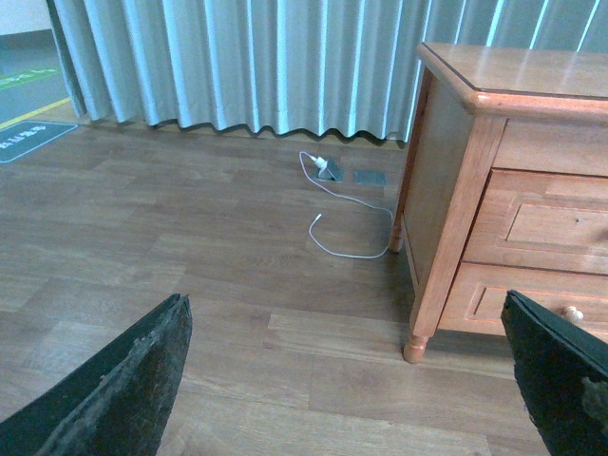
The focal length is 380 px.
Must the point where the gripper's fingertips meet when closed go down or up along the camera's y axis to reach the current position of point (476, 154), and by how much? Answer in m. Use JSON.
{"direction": "up", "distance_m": 0.119}

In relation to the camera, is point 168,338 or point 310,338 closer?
point 168,338

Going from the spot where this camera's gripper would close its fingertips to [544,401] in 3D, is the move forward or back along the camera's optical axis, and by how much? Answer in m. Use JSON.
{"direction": "back", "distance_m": 0.019}

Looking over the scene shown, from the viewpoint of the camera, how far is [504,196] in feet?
1.631

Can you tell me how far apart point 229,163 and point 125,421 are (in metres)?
1.455

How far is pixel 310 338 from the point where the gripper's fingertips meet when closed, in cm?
70.6

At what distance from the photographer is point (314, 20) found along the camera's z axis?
1.470 meters

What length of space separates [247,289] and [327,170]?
671 mm

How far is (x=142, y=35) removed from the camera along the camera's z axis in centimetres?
155.5

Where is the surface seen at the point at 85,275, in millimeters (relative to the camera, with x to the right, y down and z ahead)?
(-532, 105, 919)

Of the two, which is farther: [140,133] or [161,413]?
[140,133]

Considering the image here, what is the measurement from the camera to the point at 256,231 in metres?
1.096

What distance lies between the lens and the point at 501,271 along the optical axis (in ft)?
1.852

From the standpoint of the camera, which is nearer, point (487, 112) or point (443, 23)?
point (487, 112)

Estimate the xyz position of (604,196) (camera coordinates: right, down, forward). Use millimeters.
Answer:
(388, -47, 483)

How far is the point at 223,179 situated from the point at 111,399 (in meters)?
1.338

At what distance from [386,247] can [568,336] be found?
98.6cm

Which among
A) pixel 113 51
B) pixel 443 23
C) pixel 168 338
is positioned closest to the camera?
pixel 168 338

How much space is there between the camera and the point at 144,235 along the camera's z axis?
1.063 m

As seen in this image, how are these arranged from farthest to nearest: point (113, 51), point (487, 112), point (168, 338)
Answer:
point (113, 51)
point (487, 112)
point (168, 338)

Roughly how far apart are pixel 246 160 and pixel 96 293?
0.805 metres

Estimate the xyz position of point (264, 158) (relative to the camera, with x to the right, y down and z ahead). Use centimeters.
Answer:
(-15.8, -30.2, 153.0)

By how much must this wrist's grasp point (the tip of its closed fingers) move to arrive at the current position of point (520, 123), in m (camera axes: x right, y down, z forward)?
(0.245, -0.151, 0.339)

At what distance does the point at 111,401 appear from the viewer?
2.69 inches

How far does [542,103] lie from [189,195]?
1.057 meters

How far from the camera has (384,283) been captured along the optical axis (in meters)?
0.928

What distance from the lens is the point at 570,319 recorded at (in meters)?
0.581
